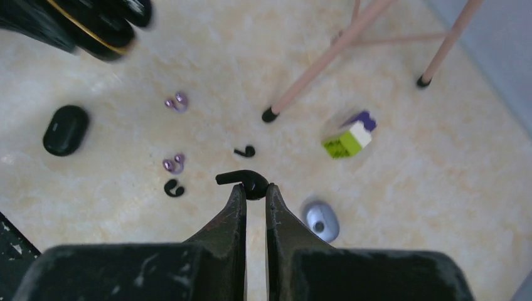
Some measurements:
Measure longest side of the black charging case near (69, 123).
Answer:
6.6cm
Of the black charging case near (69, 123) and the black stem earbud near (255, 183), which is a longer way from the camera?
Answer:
The black charging case
